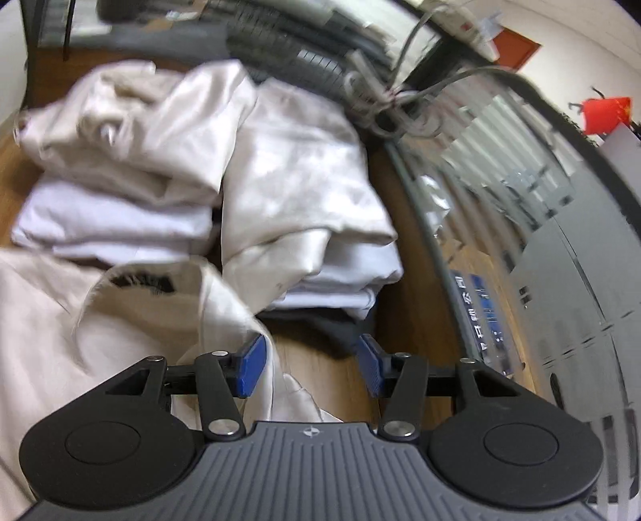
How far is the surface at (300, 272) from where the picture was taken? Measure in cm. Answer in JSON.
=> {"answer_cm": 22.9}
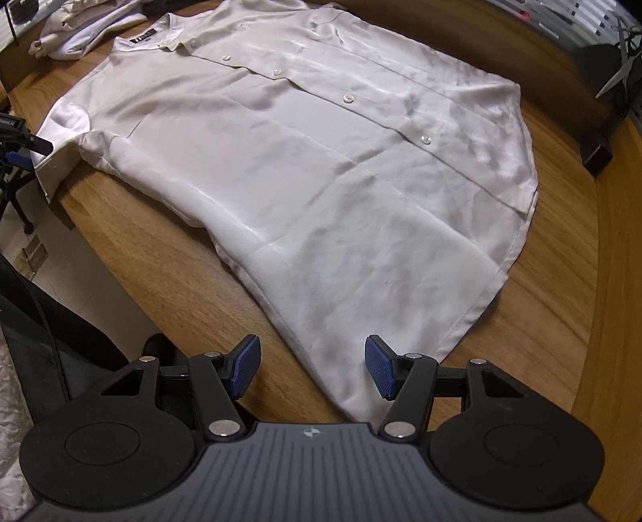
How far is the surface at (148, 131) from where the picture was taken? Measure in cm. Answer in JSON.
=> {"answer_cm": 24.1}
